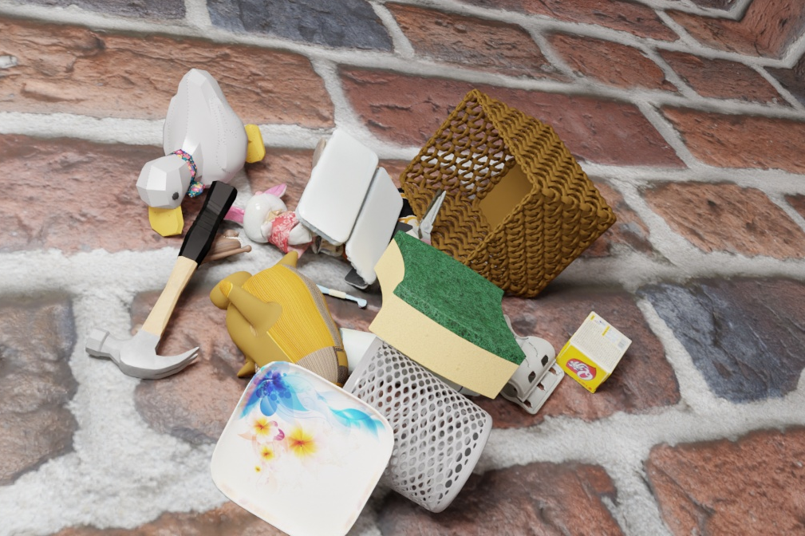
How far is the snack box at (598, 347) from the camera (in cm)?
121.7
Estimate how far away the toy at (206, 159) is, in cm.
116.6
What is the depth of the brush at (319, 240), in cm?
126.4
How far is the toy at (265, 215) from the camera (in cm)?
116.7
